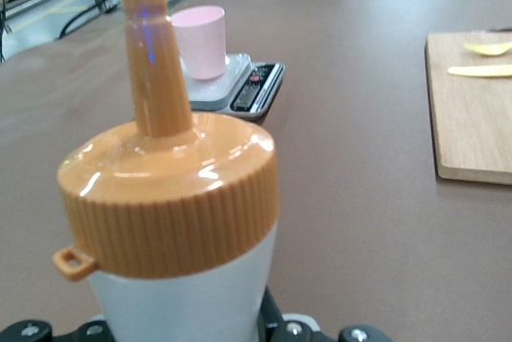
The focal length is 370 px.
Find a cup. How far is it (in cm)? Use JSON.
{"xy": [200, 32], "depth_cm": 47.4}
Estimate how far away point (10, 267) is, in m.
0.364
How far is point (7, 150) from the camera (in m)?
0.544
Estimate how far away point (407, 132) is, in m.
0.426
